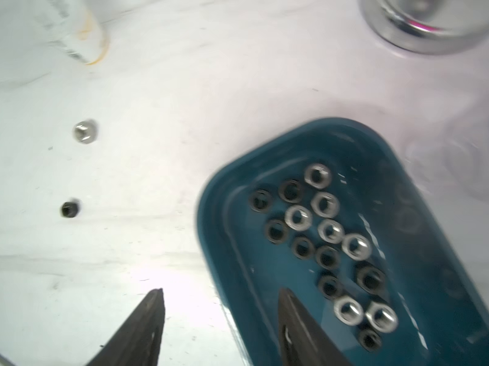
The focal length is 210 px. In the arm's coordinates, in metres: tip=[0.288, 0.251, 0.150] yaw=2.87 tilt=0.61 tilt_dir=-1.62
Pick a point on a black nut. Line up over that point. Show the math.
Black nut: at (70, 207)
Where the gripper would land: (243, 249)
Error right in the image ≈ -0.218 m
Error up in the image ≈ 0.041 m
Image right, in the arm's axes = (cos(yaw), sin(yaw)) = (cos(2.87), sin(2.87)) = (-0.963, 0.268)
Image up, in the arm's axes = (-sin(yaw), cos(yaw)) = (-0.268, -0.963)
Move = error right × image right + error up × image up = -0.218 × (-0.963, 0.268) + 0.041 × (-0.268, -0.963) = (0.199, -0.098) m
Goal = tip + move = (0.288, 0.251) + (0.199, -0.098) = (0.487, 0.153) m
Length of the move = √(0.199² + (-0.098)²) = 0.222 m
Lined up already (within 0.02 m)? 0.222 ≥ 0.02, so no
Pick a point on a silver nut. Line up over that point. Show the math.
Silver nut: at (380, 314)
Where the gripper would land: (243, 249)
Error right in the image ≈ 0.129 m
Error up in the image ≈ -0.050 m
Image right, in the arm's axes = (cos(yaw), sin(yaw)) = (cos(2.87), sin(2.87)) = (-0.963, 0.268)
Image up, in the arm's axes = (-sin(yaw), cos(yaw)) = (-0.268, -0.963)
Move = error right × image right + error up × image up = 0.129 × (-0.963, 0.268) + (-0.050) × (-0.268, -0.963) = (-0.111, 0.083) m
Goal = tip + move = (0.288, 0.251) + (-0.111, 0.083) = (0.177, 0.334) m
Length of the move = √((-0.111)² + 0.083²) = 0.139 m
Lined up already (within 0.02 m)? 0.139 ≥ 0.02, so no
